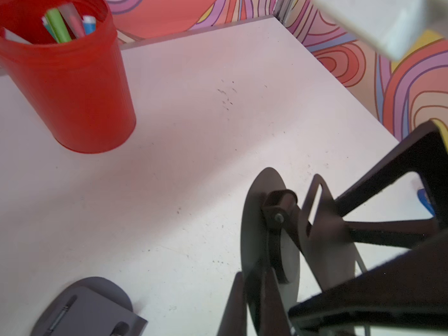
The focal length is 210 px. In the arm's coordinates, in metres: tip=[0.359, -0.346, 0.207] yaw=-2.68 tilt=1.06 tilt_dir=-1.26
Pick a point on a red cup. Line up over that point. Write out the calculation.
Red cup: at (69, 77)
Where the gripper would land: (201, 300)
Offset right in the image ≈ -0.152 m
Offset up in the image ≈ 0.162 m
Image right, in the arm's axes = (cos(yaw), sin(yaw)) = (cos(-2.68), sin(-2.68)) = (-0.895, -0.445)
Image up, in the arm's axes = (-sin(yaw), cos(yaw)) = (0.445, -0.895)
Move = offset right × image right + offset up × image up = -0.152 × (-0.895, -0.445) + 0.162 × (0.445, -0.895) = (0.208, -0.077) m
Target = tip + move = (0.359, -0.346) + (0.208, -0.077) = (0.567, -0.423) m
Distance to move = √(0.208² + (-0.077)²) = 0.222 m
Lined up already (within 0.02 m)? 0.222 ≥ 0.02, so no
